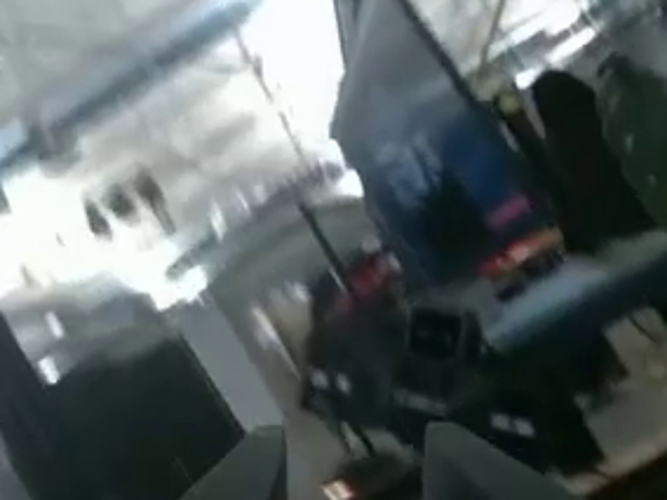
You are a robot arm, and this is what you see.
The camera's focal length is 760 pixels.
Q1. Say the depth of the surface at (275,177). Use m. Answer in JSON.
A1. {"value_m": 4.935}

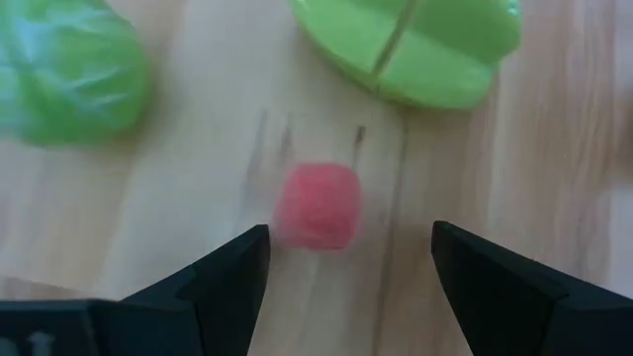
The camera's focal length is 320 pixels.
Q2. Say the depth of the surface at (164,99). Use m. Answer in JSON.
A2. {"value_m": 0.123}

